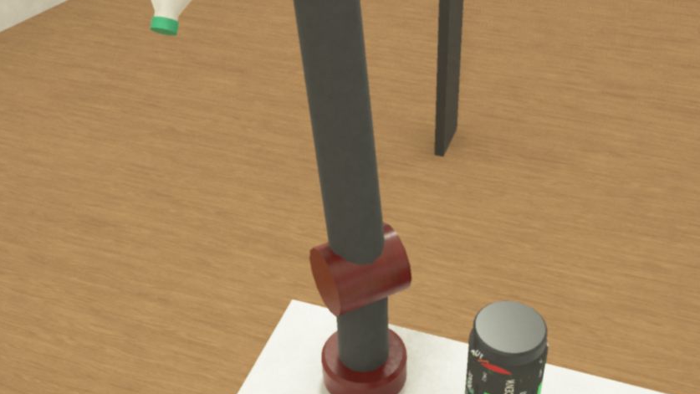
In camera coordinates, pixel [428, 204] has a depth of 2.4 meters.
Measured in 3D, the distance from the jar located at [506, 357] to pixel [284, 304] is 1.5 meters.
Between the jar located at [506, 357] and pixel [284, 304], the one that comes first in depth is the jar located at [506, 357].
